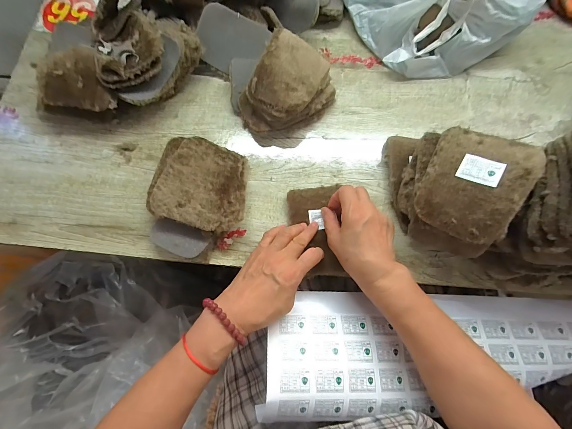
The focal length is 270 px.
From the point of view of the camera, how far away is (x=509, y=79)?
45.9 cm

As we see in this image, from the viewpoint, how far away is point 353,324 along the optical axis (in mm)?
343

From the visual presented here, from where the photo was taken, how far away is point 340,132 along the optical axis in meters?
0.43

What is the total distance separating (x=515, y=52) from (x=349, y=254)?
0.49 m

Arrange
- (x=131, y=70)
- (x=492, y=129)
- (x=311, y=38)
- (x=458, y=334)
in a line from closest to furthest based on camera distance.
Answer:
(x=458, y=334), (x=131, y=70), (x=492, y=129), (x=311, y=38)

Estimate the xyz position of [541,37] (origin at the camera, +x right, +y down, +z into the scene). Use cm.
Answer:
(46.5, -32.1, 48.9)

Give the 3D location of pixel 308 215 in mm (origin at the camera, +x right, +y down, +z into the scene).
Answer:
(32, 2, 386)

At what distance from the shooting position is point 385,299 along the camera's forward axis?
301 millimetres

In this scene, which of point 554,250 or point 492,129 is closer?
point 554,250

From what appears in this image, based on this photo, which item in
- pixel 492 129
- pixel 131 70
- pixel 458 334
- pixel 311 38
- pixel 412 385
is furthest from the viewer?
pixel 311 38

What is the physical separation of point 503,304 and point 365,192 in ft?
0.86

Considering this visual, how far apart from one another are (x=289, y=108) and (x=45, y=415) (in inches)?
27.73

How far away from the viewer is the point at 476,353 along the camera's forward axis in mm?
274

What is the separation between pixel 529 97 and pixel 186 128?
0.57 metres

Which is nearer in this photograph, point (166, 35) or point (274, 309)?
point (274, 309)

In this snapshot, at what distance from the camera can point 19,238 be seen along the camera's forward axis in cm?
38.9

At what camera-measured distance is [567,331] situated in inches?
14.51

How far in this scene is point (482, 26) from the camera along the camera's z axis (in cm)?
42.3

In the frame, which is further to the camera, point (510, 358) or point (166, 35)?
point (166, 35)

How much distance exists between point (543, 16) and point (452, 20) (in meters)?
0.24

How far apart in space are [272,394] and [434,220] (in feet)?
0.86

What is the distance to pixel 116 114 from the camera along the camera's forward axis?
1.443 ft

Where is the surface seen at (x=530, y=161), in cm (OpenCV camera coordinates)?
(26.0, -5.6, 28.6)
